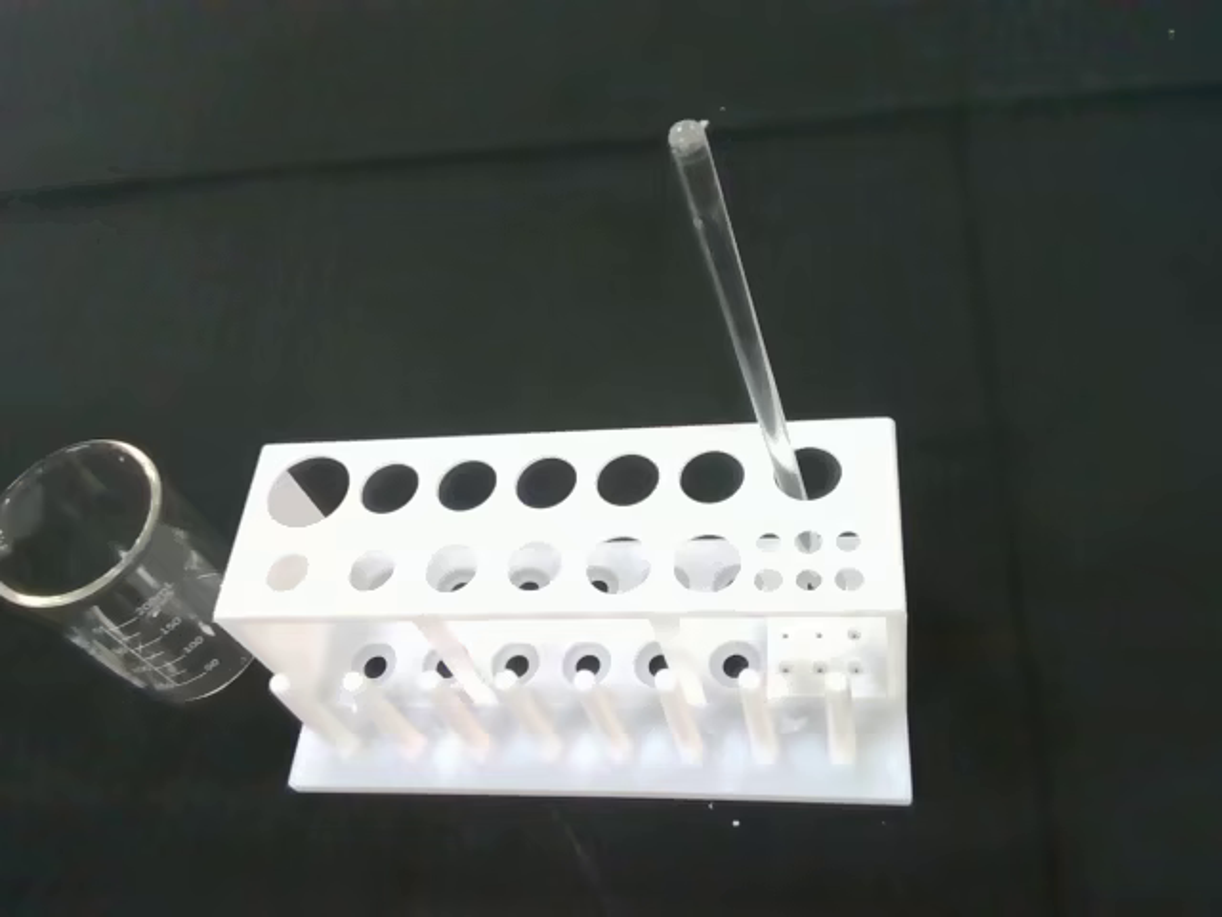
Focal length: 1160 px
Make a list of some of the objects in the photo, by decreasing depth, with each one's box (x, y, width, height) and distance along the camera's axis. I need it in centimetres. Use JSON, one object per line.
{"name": "glass beaker", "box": [0, 441, 252, 262], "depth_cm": 45.5}
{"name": "white test tube rack", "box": [218, 418, 693, 386], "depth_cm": 36.3}
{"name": "glass stirring rod", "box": [668, 120, 138, 381], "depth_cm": 24.1}

